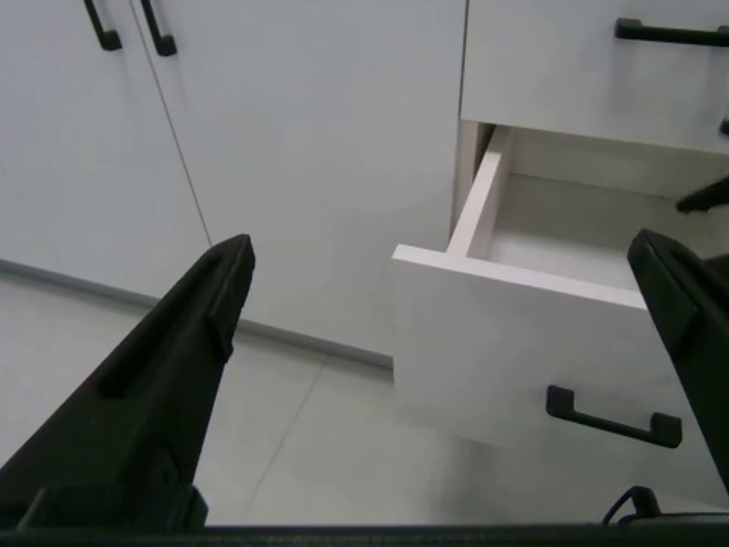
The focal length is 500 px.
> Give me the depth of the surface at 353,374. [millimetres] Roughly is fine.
About 907 millimeters.
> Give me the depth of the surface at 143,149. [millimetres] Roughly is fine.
About 726 millimeters.
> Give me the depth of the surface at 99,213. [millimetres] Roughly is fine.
About 852 millimeters.
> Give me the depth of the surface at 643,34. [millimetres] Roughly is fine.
About 401 millimeters.
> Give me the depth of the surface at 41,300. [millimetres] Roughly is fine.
About 1116 millimeters.
